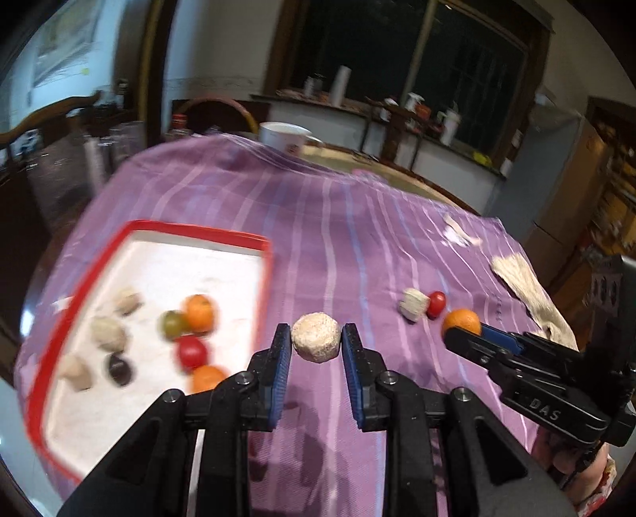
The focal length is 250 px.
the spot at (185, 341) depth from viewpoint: 173 mm
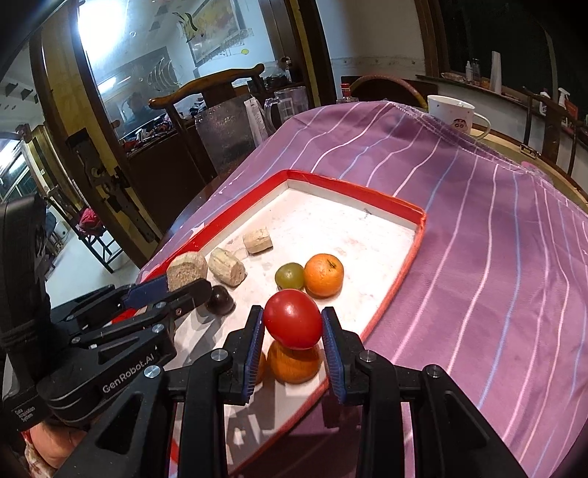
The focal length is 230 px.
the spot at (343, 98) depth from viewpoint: 521 mm
